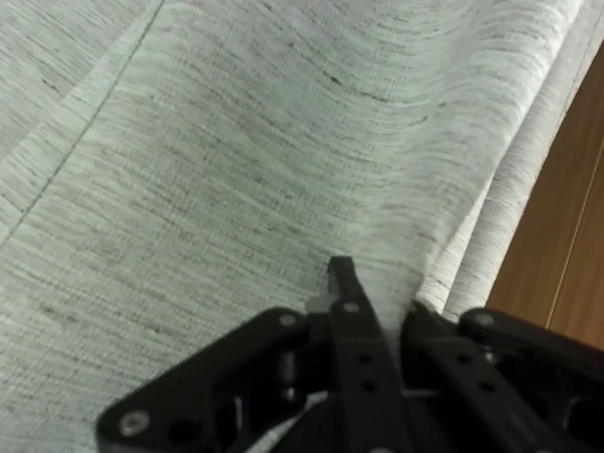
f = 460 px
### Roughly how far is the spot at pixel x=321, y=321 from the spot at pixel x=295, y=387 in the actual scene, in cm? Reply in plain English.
They're about 1.9 cm apart.

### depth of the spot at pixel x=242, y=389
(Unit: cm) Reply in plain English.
The depth is 10.2 cm.

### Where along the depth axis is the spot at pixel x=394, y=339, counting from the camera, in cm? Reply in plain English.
Close to 12.0 cm.

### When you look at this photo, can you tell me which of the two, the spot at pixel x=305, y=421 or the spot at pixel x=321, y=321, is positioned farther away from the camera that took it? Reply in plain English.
I'd go with the spot at pixel x=321, y=321.

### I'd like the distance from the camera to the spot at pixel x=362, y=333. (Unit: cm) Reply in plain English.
11.2 cm, roughly.

